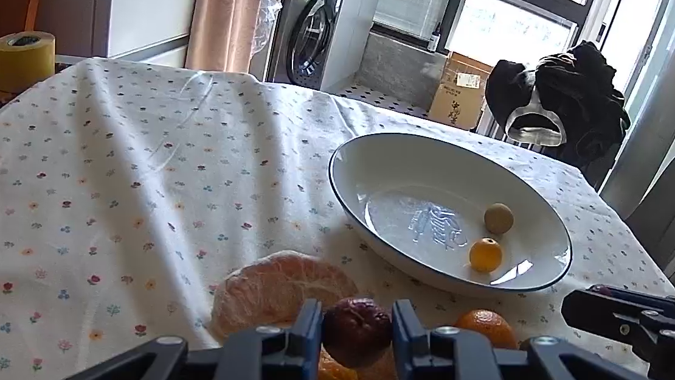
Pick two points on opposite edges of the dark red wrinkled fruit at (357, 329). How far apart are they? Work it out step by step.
Physical size ≈ 2.2 cm
Opposite edges: (355, 369), (359, 298)
Size in the image = √((359 - 355)² + (369 - 298)²) = 71 px
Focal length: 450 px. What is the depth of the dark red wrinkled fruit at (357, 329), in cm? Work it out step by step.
Depth = focal length × physical size / size in the image = 450 × 2.2 / 71 = 13.9 cm
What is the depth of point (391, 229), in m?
0.350
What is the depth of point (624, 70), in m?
1.567
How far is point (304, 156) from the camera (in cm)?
41.8
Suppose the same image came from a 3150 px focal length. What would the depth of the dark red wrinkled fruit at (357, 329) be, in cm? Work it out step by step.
Depth = focal length × physical size / size in the image = 3150 × 2.2 / 71 = 97.6 cm
